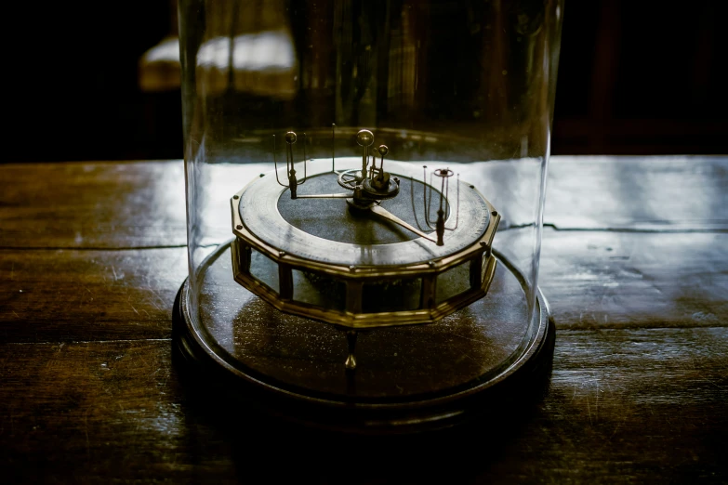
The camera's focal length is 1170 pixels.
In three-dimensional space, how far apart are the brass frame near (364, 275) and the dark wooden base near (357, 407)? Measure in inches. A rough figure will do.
4in
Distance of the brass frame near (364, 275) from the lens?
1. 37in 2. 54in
1
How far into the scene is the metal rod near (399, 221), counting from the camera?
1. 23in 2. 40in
2
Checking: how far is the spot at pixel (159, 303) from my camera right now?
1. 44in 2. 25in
1
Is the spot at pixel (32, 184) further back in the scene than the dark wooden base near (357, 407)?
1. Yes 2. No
1
